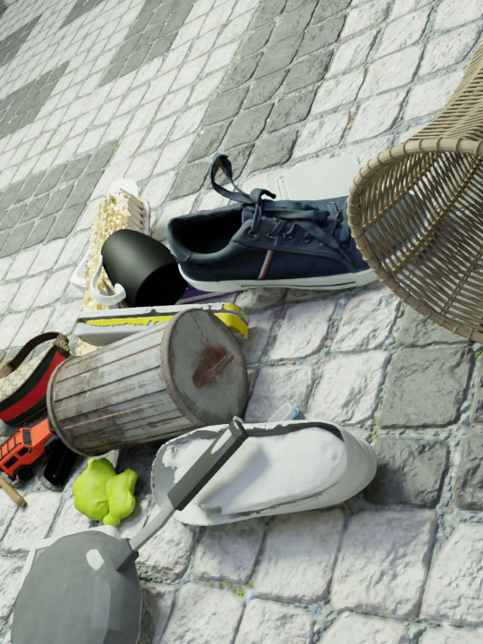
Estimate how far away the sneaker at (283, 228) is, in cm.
87.6
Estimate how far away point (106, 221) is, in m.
1.079
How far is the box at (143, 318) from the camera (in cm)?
96.5
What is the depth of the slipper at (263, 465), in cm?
76.3
